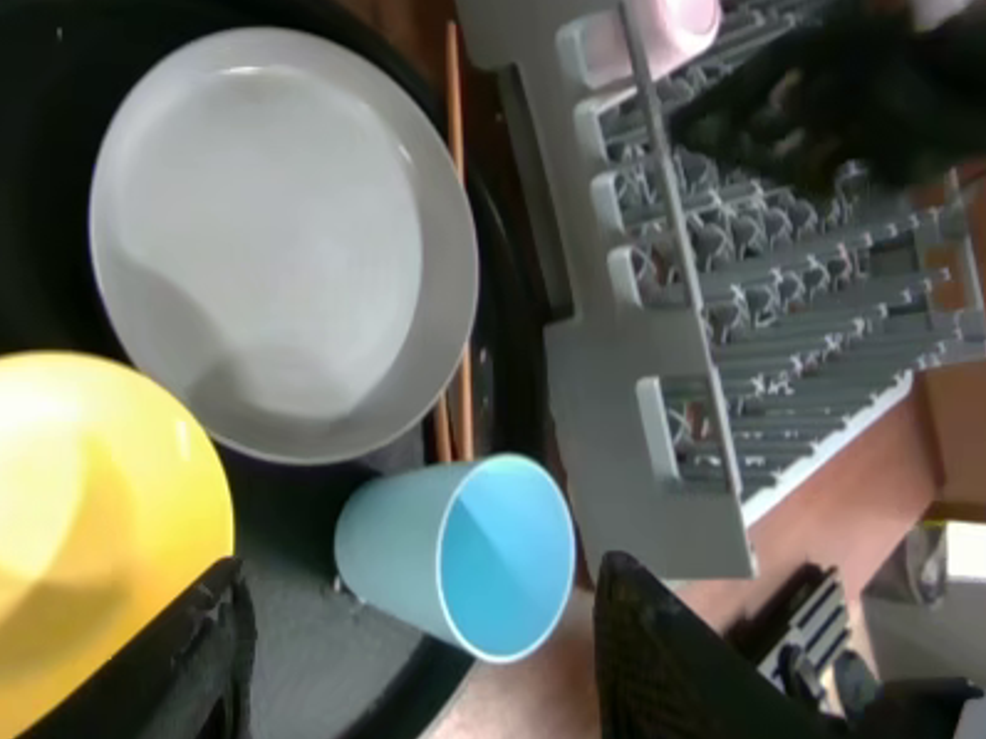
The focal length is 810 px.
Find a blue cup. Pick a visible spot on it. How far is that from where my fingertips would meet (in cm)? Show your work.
Where the fingertips would meet: pixel (422, 599), depth: about 9.5 cm
Blue cup: pixel (504, 559), depth: about 34.7 cm
Forward = object depth - fingertip depth = 34.7 - 9.5 = 25.2 cm
Right of the fingertips: about 3.3 cm
Down from the fingertips: about 7.2 cm
Straight-line distance = sqrt(forward^2 + right^2 + down^2) = sqrt(25.2^2 + 3.3^2 + 7.2^2) = 26.4 cm
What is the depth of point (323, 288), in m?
0.367
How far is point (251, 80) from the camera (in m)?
0.351
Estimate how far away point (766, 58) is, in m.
0.307
